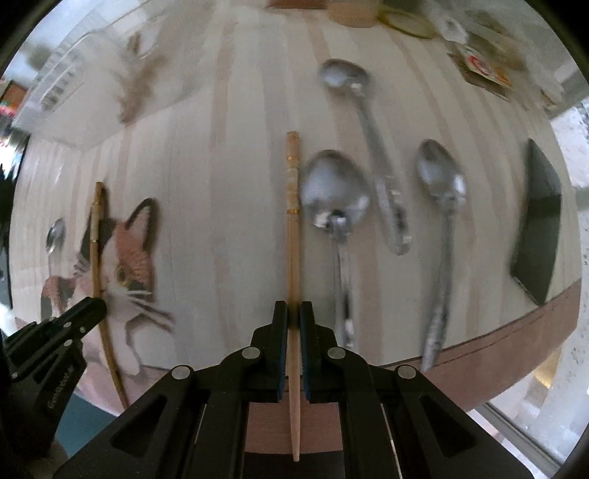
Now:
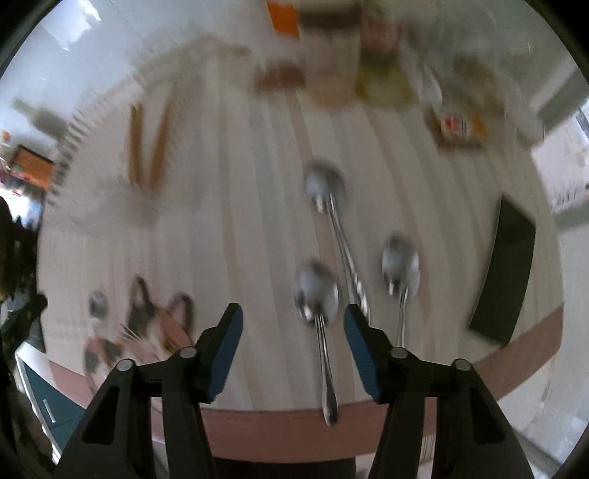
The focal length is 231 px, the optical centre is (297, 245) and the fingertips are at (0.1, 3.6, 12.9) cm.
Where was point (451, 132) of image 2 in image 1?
[476, 67]
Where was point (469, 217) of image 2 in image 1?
[503, 150]
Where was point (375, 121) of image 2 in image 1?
[397, 40]
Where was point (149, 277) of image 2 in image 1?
[114, 188]
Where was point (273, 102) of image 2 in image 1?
[288, 16]
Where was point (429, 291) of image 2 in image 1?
[473, 219]
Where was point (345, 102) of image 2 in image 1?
[367, 24]
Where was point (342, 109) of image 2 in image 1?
[364, 29]
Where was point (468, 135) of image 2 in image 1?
[492, 76]
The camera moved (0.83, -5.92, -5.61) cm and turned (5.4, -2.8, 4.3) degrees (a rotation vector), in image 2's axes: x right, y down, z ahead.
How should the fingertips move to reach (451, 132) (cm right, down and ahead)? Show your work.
Same point in image 1: (476, 67)
Lens distortion: too large to triangulate
Depth by eye ≈ 19.0 cm
Right of the camera ≈ 17.1 cm
Down from the camera ≈ -12.5 cm
Offset = (right, down, depth) - fingertips = (17.1, -12.5, 19.0) - (0.1, 3.6, 12.9) = (17.0, -16.1, 6.1) cm
Between the fingers? no
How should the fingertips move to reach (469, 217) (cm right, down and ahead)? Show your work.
Same point in image 1: (503, 150)
Lens distortion: too large to triangulate
Depth by eye ≈ 18.2 cm
Right of the camera ≈ 17.2 cm
Down from the camera ≈ -2.7 cm
Offset = (right, down, depth) - fingertips = (17.2, -2.7, 18.2) - (0.1, 3.6, 12.9) = (17.1, -6.3, 5.3) cm
Between the fingers? no
